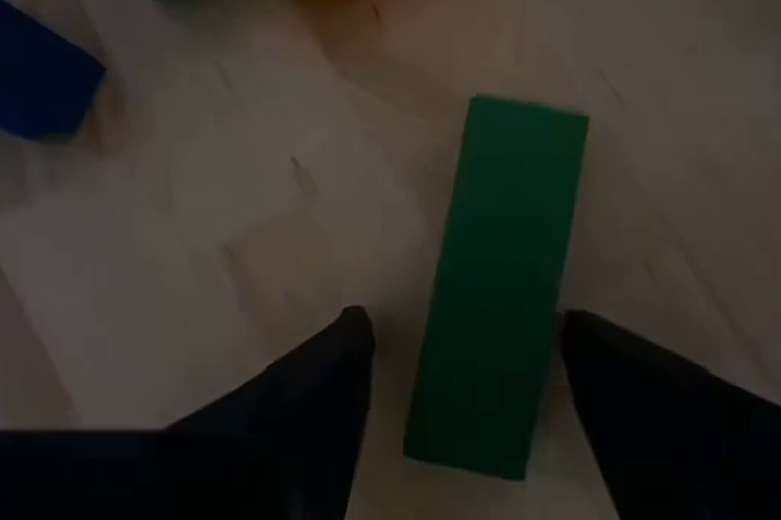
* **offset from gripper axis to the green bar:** Right: 0.3 cm, then up: 1.6 cm
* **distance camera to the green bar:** 9.8 cm
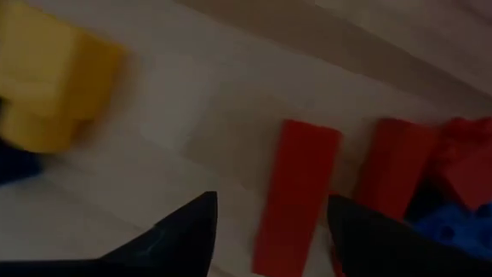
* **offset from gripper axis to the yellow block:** Left: 9.1 cm, then up: 4.5 cm
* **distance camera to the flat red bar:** 12.2 cm
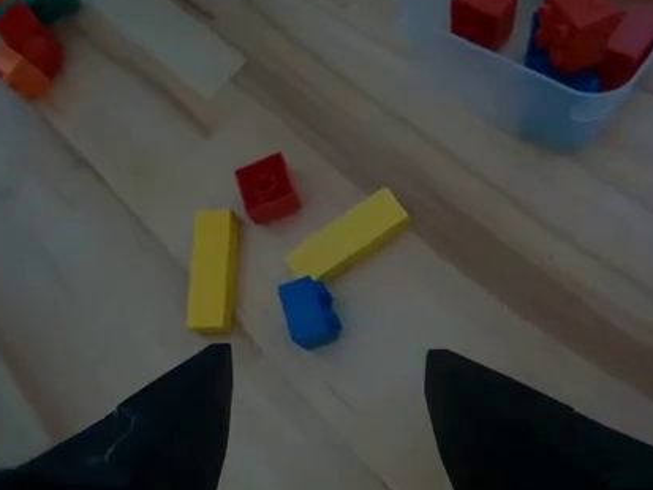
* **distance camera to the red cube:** 31.2 cm
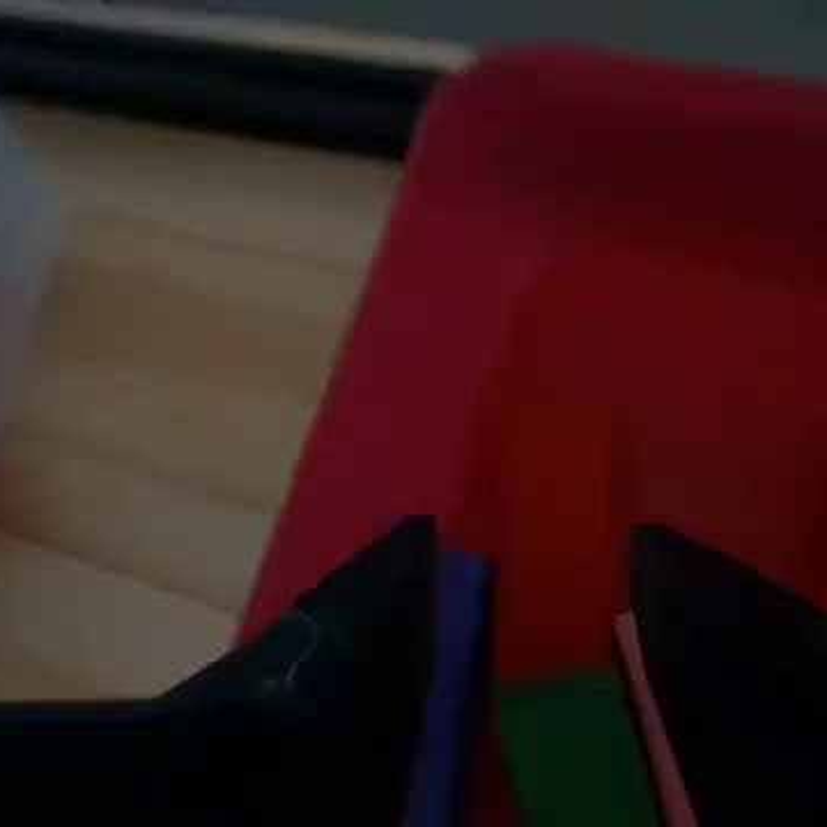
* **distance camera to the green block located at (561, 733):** 13.8 cm
